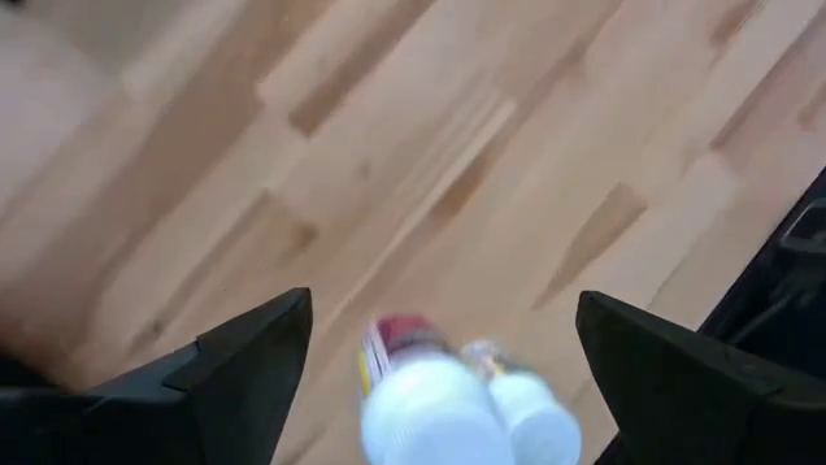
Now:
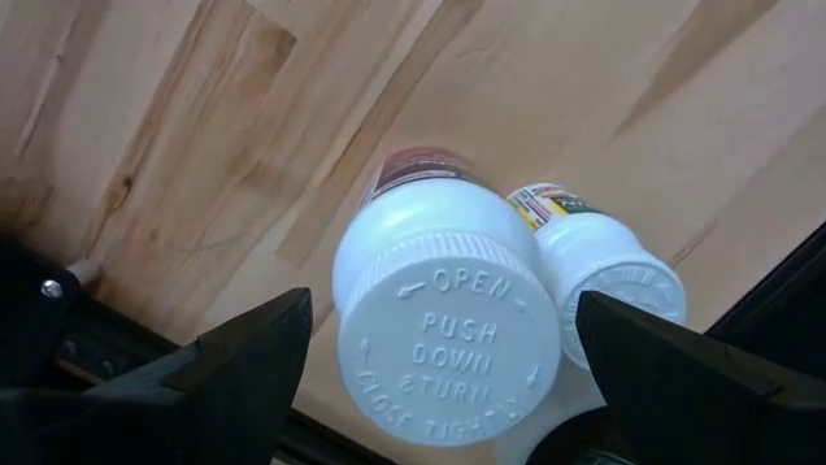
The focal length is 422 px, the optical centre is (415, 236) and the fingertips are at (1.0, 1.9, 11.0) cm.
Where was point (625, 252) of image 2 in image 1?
[543, 404]
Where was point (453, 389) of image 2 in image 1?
out of view
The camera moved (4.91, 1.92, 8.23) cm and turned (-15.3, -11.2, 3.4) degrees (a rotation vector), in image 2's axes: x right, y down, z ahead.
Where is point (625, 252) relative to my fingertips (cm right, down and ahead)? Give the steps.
Match in image 1: (543, 404)
Lens distortion: small
Without the rotation = (543, 404) rotated by (15.3, 11.2, -3.4) degrees = (635, 281)
Disparity in y = 281 - 252 = 29 px
Pixels from centre = 281 - 236 = 45 px
Depth = (focal length · move down - pixels from centre · move ahead) / disparity = (422 · 1.92 - 45 · 8.23) / 29 = (810.24 - 370.35) / 29 = 439.89 / 29 = 15.2 cm
Right of the camera = (x - centre x) · depth / focal length = (625 - 415) · 15.2 / 422 = 7.6 cm
Down from the camera = (y - centre y) · depth / focal length = (252 - 236) · 15.2 / 422 = 0.6 cm
From the fingertips = (right, down, depth) - fingertips = (7.6, 0.6, 15.2) - (1.0, 1.9, 11.0) = (6.6, -1.3, 4.2) cm
Between the fingers? no
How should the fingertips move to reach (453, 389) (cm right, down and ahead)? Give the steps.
Match in image 1: out of view, so can't triangulate
Depth by eye ≈ 12.9 cm
Right of the camera = (x - centre x) · depth / focal length = (453 - 415) · 12.9 / 422 = 1.2 cm
Down from the camera = (y - centre y) · depth / focal length = (389 - 236) · 12.9 / 422 = 4.7 cm
From the fingertips = (right, down, depth) - fingertips = (1.2, 4.7, 12.9) - (1.0, 1.9, 11.0) = (0.2, 2.8, 1.9) cm
Between the fingers? no
